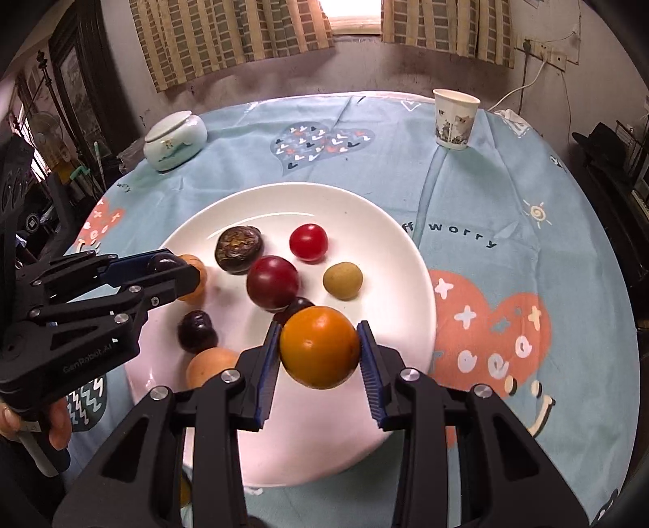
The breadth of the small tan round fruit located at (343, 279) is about 0.03 m.
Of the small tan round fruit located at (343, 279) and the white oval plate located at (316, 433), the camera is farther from the small tan round fruit.
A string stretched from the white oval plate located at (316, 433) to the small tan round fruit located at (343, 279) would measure 0.11 m.
